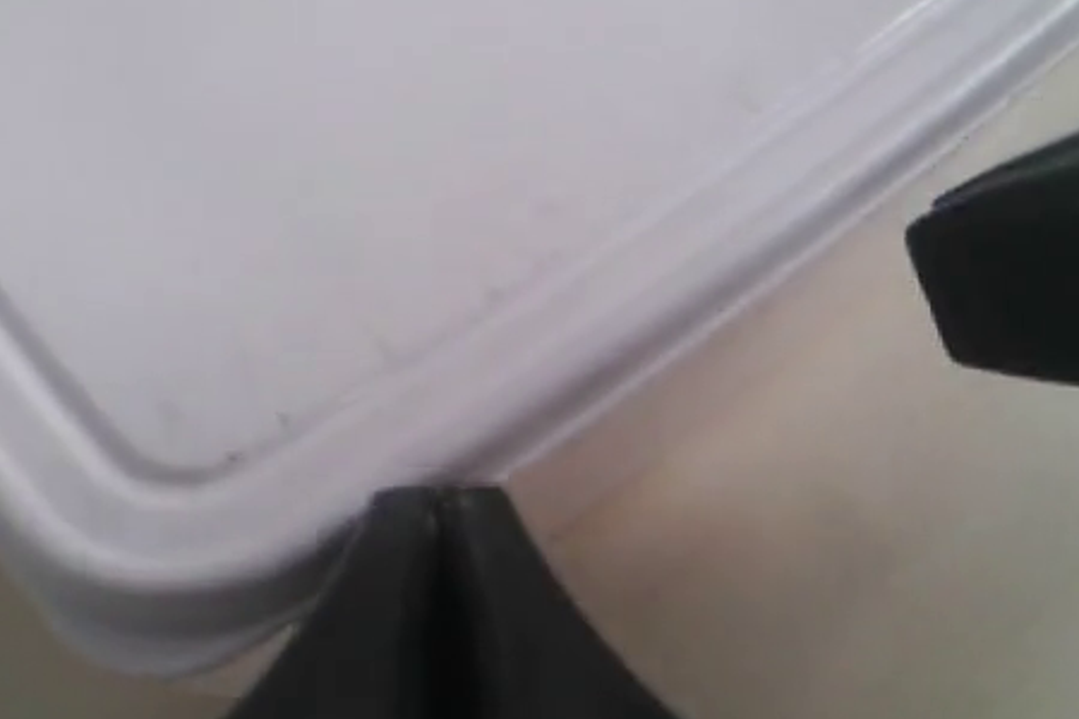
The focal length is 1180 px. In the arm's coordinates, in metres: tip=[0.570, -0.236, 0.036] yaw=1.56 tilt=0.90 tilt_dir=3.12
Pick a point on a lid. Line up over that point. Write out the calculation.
Lid: pixel (269, 128)
Where the gripper would land: (429, 700)
Error right in the picture ~ -0.022 m
Error up in the picture ~ 0.055 m
Picture right, in the arm's axes = (cos(yaw), sin(yaw)) = (cos(1.56), sin(1.56)) = (0.011, 1.000)
Picture up, in the arm's axes = (-sin(yaw), cos(yaw)) = (-1.000, 0.011)
Move = error right * picture right + error up * picture up = -0.022 * (0.011, 1.000) + 0.055 * (-1.000, 0.011) = (-0.055, -0.021) m
New position = tip + move = (0.570, -0.236) + (-0.055, -0.021) = (0.515, -0.257) m
Distance to move = sqrt((-0.055)**2 + (-0.021)**2) = 0.059 m
Lined up before moving (within 0.02 m)? 0.059 >= 0.02, so no
